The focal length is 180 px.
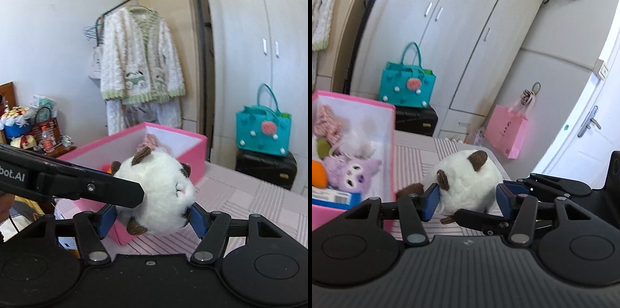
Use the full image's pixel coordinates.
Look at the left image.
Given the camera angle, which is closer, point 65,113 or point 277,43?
point 277,43

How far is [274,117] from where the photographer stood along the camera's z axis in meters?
0.711

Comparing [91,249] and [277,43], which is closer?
[91,249]

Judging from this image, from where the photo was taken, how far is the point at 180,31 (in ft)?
3.499

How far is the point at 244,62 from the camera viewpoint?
84.0 cm

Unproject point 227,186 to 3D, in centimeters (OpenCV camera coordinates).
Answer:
(18.5, 7.9, 41.6)

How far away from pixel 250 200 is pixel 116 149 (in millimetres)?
364

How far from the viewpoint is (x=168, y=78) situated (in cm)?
113.0

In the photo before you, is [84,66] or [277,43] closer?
[277,43]

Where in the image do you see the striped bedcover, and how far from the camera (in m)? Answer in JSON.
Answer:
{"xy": [261, 202], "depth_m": 0.352}

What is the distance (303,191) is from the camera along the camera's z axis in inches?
33.65

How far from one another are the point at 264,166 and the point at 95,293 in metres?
0.948

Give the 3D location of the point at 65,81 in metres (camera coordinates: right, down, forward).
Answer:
(-0.726, -0.607, 1.267)

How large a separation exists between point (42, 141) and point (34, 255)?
124.4 centimetres

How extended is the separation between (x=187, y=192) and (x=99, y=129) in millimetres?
1616

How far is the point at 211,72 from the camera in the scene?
46.07 inches

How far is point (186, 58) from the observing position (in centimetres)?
114.1

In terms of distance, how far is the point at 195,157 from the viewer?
1.280 ft
